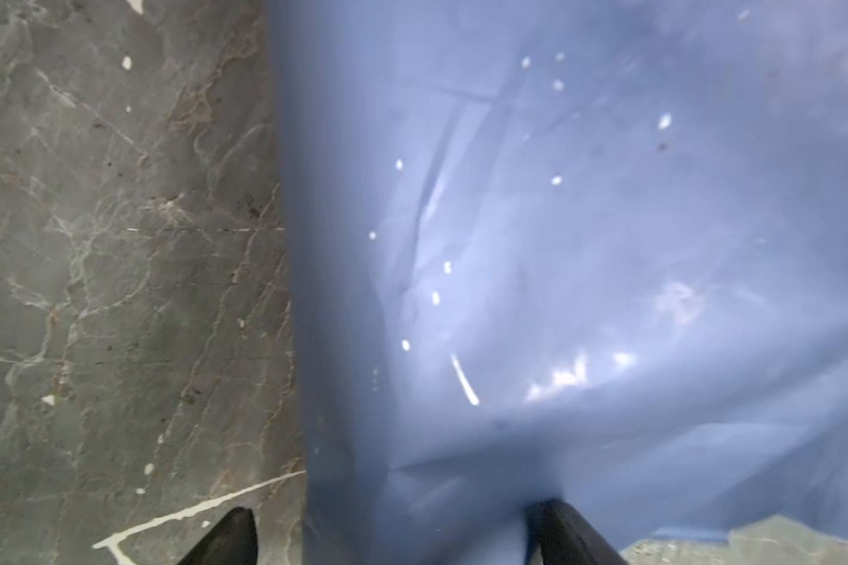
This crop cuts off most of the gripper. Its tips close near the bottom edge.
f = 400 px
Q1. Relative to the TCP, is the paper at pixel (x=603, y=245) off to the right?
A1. yes

